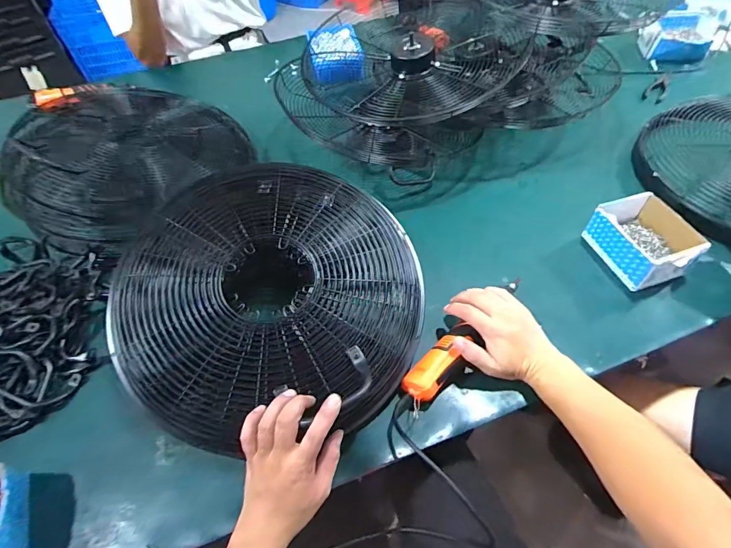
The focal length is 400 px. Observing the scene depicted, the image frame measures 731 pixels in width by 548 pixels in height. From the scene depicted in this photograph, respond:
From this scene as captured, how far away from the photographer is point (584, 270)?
0.69m

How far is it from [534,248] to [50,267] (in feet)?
2.89

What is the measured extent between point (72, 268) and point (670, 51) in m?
1.54

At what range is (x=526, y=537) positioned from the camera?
3.567ft

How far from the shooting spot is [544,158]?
89.1 centimetres

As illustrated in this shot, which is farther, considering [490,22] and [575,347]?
[490,22]

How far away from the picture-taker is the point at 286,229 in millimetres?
579

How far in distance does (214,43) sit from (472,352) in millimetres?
1455

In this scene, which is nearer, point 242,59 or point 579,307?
point 579,307

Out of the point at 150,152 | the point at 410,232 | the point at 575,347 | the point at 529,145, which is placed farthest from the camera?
the point at 529,145

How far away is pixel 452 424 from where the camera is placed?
21.05 inches

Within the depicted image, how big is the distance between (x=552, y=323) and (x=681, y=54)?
988 mm

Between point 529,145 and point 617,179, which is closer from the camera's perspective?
point 617,179

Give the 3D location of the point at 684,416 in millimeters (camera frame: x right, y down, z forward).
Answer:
(551, 247, 689)

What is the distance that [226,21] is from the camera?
1.39 meters

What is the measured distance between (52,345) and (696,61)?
1.61 meters

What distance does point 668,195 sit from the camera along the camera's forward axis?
2.439ft

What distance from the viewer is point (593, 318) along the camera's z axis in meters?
0.64

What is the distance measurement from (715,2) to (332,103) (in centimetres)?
116.3

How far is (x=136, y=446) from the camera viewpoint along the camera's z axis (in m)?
0.54

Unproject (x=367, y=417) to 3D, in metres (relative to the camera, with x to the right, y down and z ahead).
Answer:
(0.003, 0.188, 0.523)

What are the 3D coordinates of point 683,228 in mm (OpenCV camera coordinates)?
(519, -75, 652)

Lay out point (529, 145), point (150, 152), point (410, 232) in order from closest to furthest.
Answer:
1. point (410, 232)
2. point (150, 152)
3. point (529, 145)
